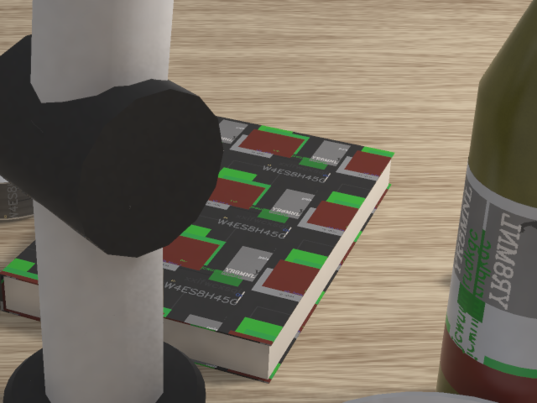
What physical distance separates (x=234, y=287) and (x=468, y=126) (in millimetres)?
319

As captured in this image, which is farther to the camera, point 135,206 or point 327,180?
point 327,180

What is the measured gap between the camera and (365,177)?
2.537 feet

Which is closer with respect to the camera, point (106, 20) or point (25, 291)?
point (106, 20)

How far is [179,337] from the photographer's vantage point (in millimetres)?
635

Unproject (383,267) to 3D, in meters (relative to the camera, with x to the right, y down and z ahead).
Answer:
(0.070, 0.040, 0.727)

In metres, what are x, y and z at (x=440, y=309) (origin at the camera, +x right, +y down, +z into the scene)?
(0.100, 0.063, 0.691)

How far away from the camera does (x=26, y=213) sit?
2.469 feet

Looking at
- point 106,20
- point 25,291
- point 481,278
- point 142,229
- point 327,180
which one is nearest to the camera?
point 106,20

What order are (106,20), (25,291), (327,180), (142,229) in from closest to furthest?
(106,20)
(142,229)
(25,291)
(327,180)

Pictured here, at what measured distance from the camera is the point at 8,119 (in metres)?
0.48

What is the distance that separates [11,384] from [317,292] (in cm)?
20.0

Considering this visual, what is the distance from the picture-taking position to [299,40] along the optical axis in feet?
3.41

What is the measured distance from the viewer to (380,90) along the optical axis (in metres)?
0.96

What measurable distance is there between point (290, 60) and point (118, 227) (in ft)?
1.80

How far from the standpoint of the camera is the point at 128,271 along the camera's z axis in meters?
0.50

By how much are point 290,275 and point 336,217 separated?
7.3 cm

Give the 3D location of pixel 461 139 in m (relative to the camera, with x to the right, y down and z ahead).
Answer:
(0.144, -0.046, 0.884)

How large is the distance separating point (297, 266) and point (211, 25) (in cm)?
43.7

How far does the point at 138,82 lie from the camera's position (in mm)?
465

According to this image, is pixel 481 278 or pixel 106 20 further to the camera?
pixel 481 278

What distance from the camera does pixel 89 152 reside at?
0.45 meters

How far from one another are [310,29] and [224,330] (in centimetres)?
49.9
